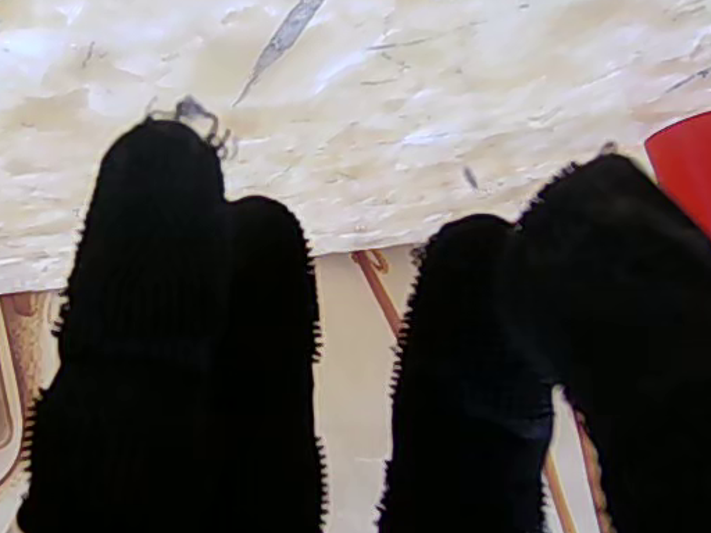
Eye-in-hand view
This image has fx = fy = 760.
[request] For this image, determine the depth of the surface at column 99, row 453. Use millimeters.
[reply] 76 mm
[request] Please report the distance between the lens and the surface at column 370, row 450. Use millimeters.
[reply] 507 mm
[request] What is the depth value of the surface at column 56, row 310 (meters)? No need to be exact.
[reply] 0.43 m
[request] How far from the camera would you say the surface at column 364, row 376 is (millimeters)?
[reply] 528 mm
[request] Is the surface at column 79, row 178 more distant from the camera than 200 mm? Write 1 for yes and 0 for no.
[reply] 1
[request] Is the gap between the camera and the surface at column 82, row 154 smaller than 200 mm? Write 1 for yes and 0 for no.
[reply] 0
